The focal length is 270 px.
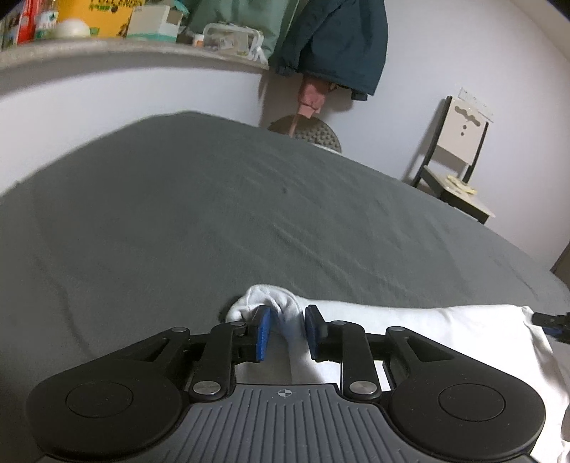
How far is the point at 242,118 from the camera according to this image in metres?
1.05

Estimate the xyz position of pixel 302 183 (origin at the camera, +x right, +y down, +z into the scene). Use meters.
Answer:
(0.026, -0.092, 0.353)

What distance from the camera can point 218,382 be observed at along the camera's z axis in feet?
0.21

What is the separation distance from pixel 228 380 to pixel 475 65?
6.693 feet

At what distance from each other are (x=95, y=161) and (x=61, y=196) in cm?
8.3

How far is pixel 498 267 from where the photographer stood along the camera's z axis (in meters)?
0.40

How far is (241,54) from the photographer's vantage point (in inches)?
33.35

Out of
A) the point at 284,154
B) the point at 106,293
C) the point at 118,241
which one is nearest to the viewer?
the point at 106,293

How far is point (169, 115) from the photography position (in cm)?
44.4

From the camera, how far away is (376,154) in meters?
1.55

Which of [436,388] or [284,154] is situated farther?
[284,154]

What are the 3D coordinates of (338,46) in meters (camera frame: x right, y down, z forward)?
(0.237, -0.901, 0.898)

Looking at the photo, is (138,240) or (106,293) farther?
(138,240)

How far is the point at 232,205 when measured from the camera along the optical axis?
257mm

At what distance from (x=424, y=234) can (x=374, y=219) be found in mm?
95

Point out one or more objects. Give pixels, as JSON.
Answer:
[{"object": "white garment", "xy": [410, 321]}]

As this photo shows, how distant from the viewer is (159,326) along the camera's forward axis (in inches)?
5.35

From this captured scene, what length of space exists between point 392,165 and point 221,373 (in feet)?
5.83
